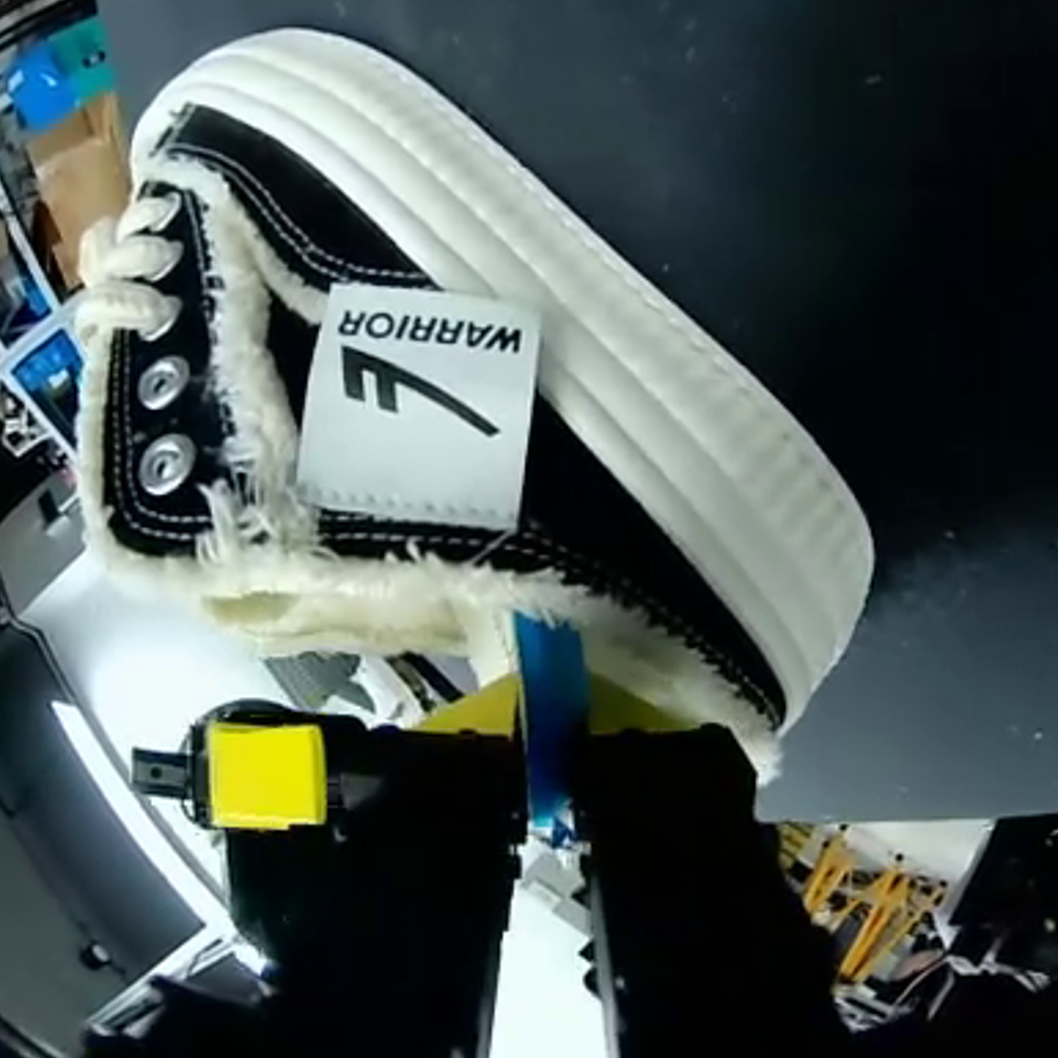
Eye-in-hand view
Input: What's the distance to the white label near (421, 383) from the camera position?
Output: ~0.087 metres
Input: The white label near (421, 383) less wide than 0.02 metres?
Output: no
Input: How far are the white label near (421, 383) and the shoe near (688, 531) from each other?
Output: ~0.048 metres
